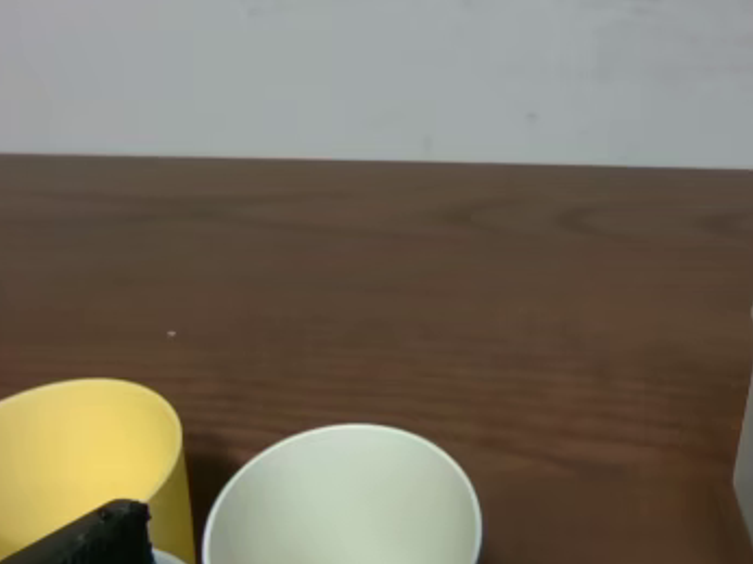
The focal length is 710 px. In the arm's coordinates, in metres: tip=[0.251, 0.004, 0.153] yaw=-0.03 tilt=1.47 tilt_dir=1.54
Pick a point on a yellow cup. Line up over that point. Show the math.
Yellow cup: at (72, 445)
Where the gripper would land: below the picture
Error right in the picture: about -0.139 m
Error up in the picture: about 0.116 m
Picture right, in the arm's axes = (cos(yaw), sin(yaw)) = (cos(-0.03), sin(-0.03)) = (1.000, -0.030)
Picture up, in the arm's axes = (-sin(yaw), cos(yaw)) = (0.030, 1.000)
Move = error right * picture right + error up * picture up = -0.139 * (1.000, -0.030) + 0.116 * (0.030, 1.000) = (-0.136, 0.120) m
Target = tip + move = (0.251, 0.004) + (-0.136, 0.120) = (0.115, 0.124) m
Length of the move = sqrt((-0.136)^2 + 0.120^2) = 0.181 m
Lined up already (within 0.02 m)? 0.181 >= 0.02, so no
